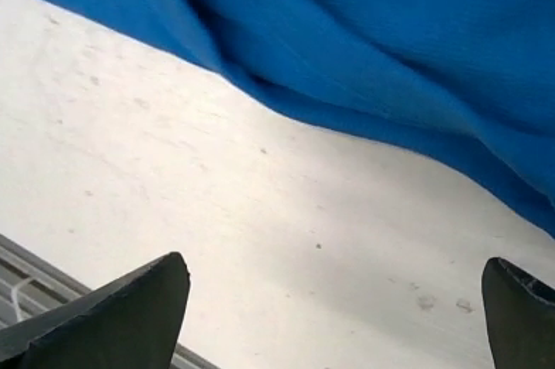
Prompt: Imagine wiping the image blank with a sideways stroke beginning at the left border. Does the blue cloth at (550, 26) vanish ahead of the centre point?
Response: no

Prompt: If a crop mistakenly cut the part of the blue cloth at (550, 26) out of the photo, which half was kept, left or right?
Response: left

